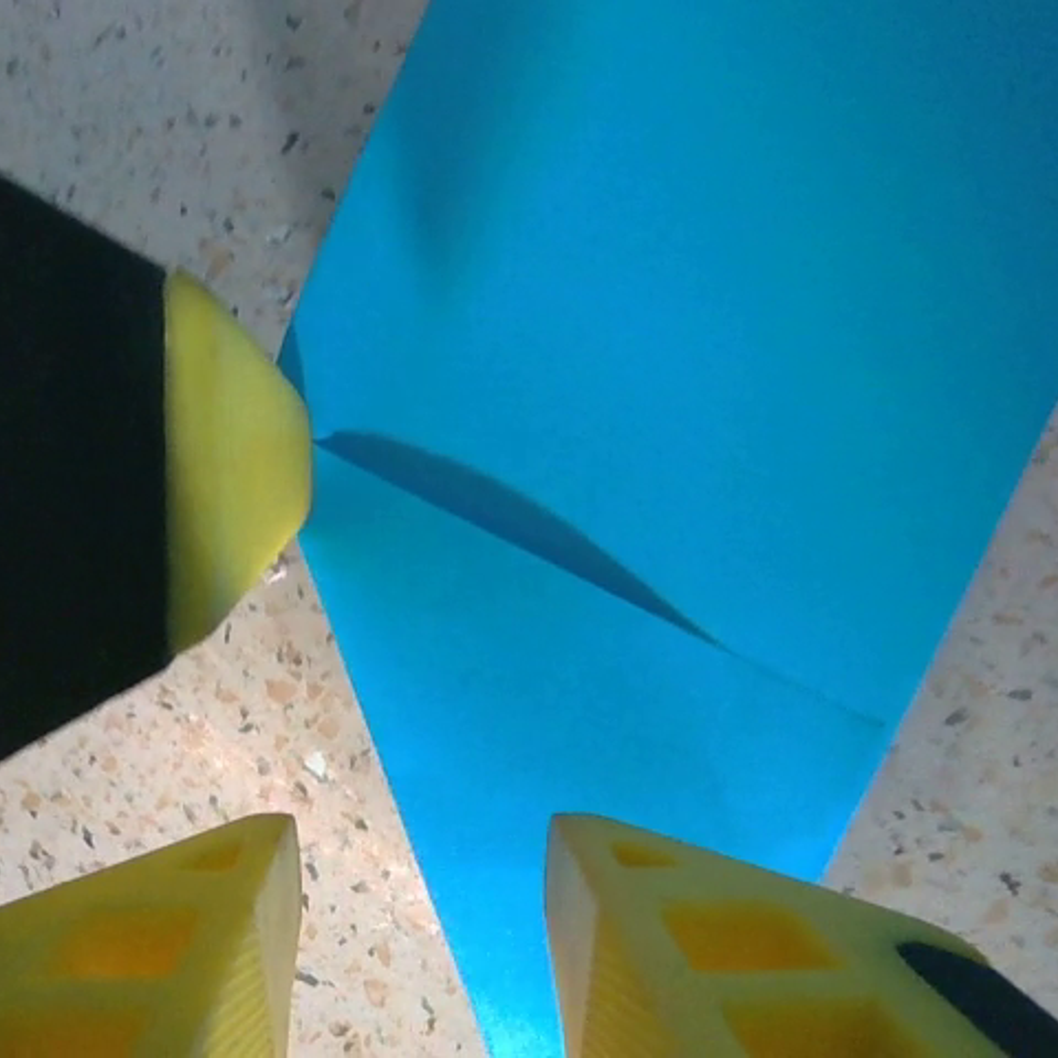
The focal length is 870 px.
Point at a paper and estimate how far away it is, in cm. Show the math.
Location: (741, 281)
Endpoints: (309, 526), (992, 526)
Size in the image = 992 − 309 = 683 px
Real size ≈ 9.6 cm
Distance = focal length × real size ÷ size in the image = 870 × 9.6 ÷ 683 = 12.2 cm
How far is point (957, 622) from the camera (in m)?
0.117
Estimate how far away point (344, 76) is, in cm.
14.9
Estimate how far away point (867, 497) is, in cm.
12.0
